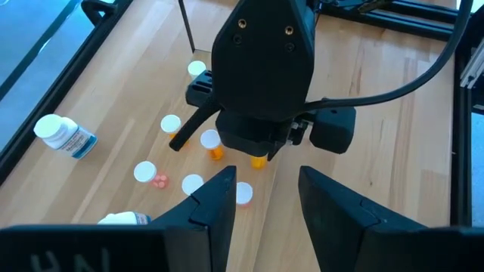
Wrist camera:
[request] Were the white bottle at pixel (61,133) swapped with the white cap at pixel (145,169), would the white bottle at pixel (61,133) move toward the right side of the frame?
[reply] yes
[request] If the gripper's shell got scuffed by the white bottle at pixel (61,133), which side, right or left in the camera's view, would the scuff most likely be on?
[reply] left
